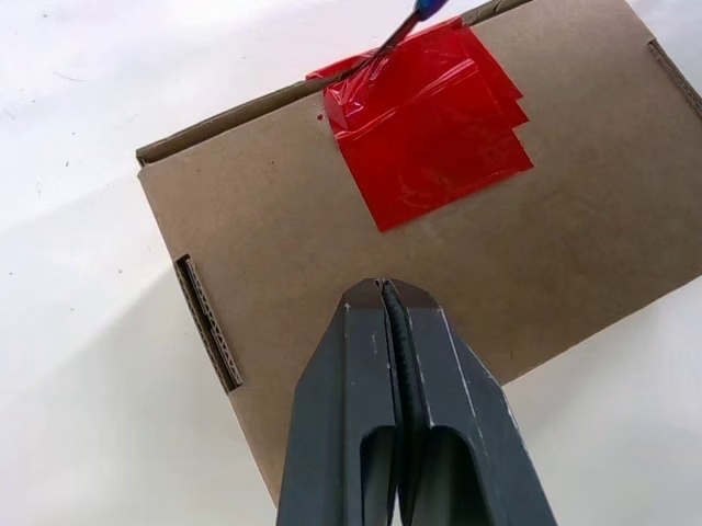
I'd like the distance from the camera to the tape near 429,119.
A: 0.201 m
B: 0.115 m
B
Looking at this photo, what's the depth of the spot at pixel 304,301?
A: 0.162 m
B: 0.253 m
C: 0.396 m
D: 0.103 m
D
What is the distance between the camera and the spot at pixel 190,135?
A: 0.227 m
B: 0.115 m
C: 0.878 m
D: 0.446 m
B
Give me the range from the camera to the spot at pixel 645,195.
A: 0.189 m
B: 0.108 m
B
